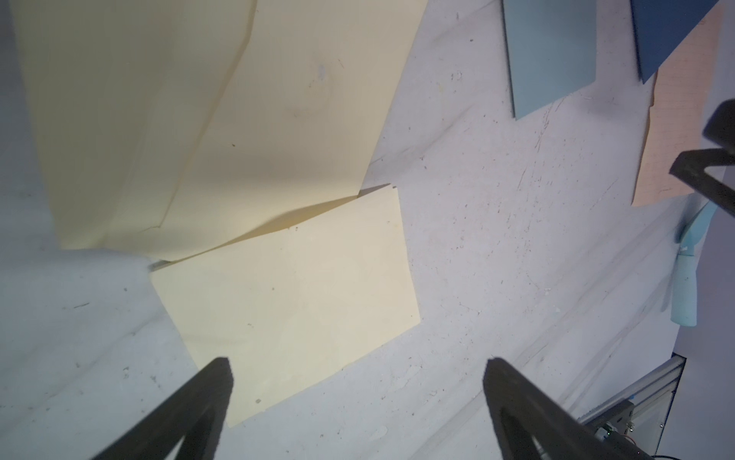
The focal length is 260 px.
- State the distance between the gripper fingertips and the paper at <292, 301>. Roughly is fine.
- ~8 cm
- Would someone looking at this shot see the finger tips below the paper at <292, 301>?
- yes
